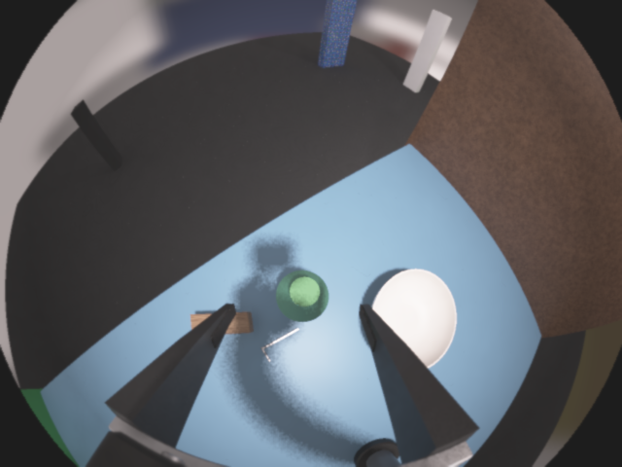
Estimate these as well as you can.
[request] Pixel (226, 409) is how far from the camera?
A: 40.4 centimetres
B: 24.0 centimetres
[reply] B
[request] Identify whichever of pixel (129, 210) and the bowl at pixel (419, 312) lies farther from the camera.
A: pixel (129, 210)
B: the bowl at pixel (419, 312)
[reply] A
[request] what is distance between the bowl at pixel (419, 312) and the bottle at pixel (302, 296)
A: 14.6 centimetres
B: 26.7 centimetres
C: 48.8 centimetres
D: 89.0 centimetres
[reply] B
[request] How much more remote from the camera is the hex key at pixel (275, 341) than the bottle at pixel (302, 296)?
A: 4.9 centimetres
B: 10.0 centimetres
[reply] B
[request] Camera-to-block at pixel (235, 327) range?
A: 12.8 centimetres
B: 127.0 centimetres
C: 27.6 centimetres
D: 59.2 centimetres
[reply] C
[request] Pixel (182, 243) or pixel (304, 441): which one is farther away from the camera?
A: pixel (304, 441)
B: pixel (182, 243)
[reply] B
[request] What's the range from the camera to pixel (419, 349)?
A: 29.2 centimetres
B: 17.4 centimetres
[reply] A
